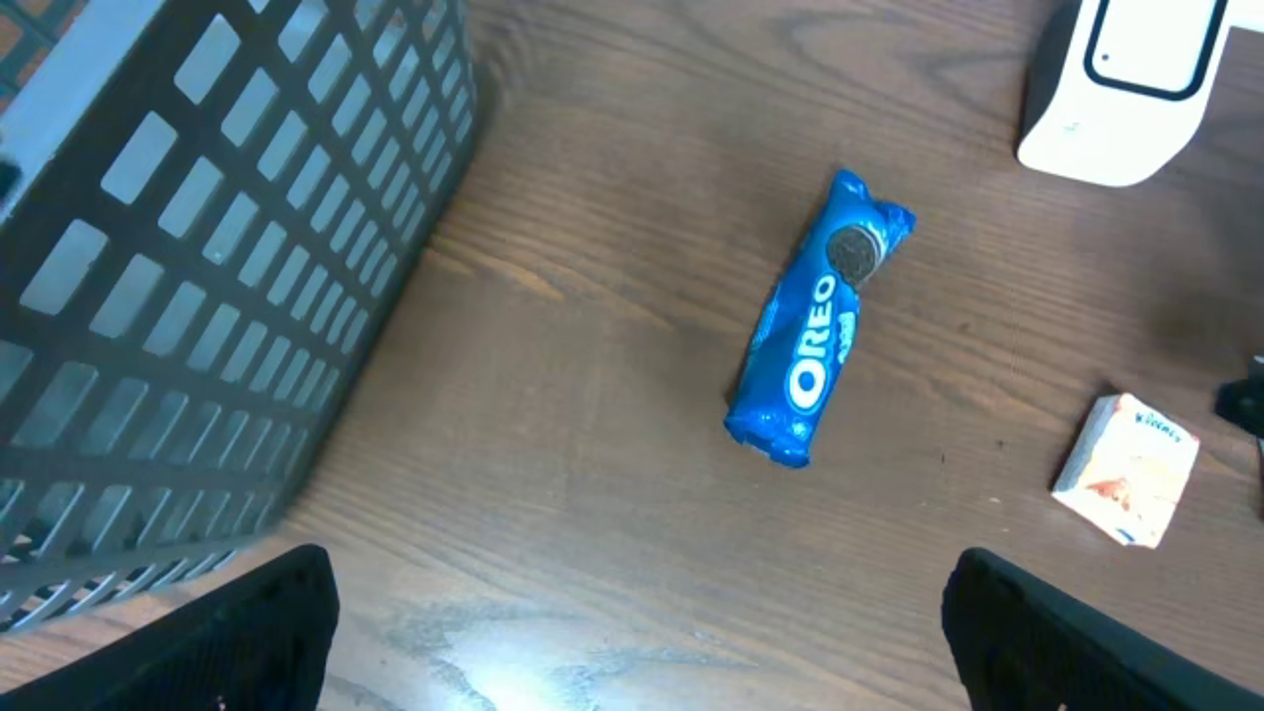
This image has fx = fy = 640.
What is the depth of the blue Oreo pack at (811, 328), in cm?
41.5
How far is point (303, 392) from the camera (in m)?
0.335
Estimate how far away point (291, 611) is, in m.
0.088
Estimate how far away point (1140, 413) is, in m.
0.375
